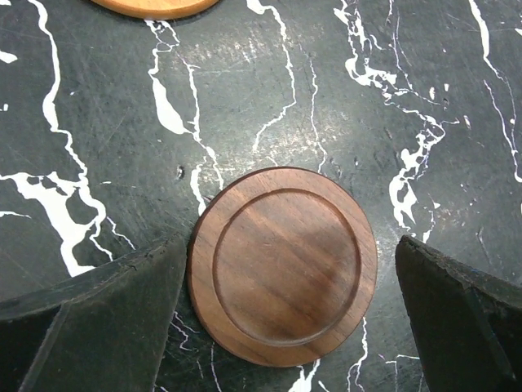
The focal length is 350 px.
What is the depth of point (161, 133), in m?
0.153
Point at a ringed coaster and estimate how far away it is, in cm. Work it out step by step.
Pixel: (280, 269)
Endpoints: (282, 167), (282, 366)
Size in pixels = 366 - 167 = 199 px
True size ~ 8.7 cm
Depth = focal length * true size / size in pixels = 350 * 8.7 / 199 = 15.3 cm
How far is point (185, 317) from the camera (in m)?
0.150
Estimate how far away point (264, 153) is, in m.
0.167
